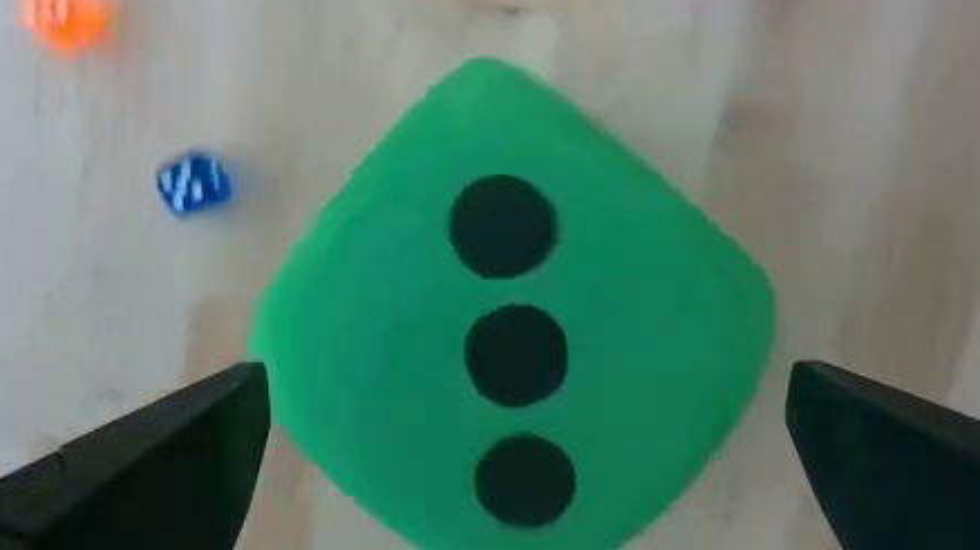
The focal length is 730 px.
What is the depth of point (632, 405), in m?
0.12
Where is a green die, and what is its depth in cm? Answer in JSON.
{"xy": [517, 356], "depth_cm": 11.6}
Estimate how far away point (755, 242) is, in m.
0.19
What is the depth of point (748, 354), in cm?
11.7
